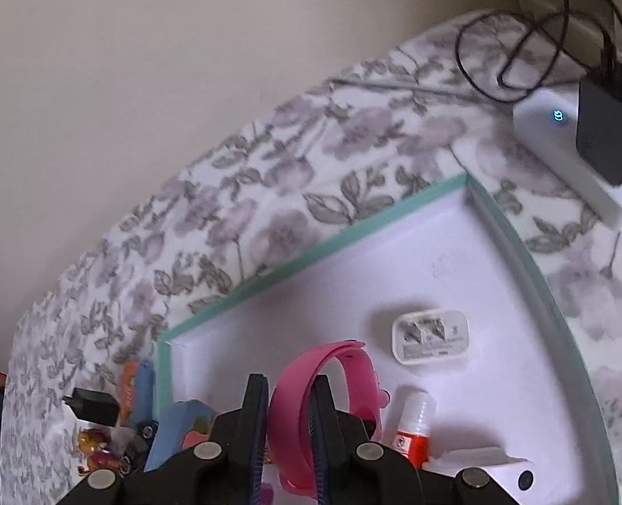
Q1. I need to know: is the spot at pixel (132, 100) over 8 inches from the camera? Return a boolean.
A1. True

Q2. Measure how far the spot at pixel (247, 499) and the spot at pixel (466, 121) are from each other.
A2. 11.8 inches

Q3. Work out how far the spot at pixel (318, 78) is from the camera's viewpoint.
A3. 16.8 inches

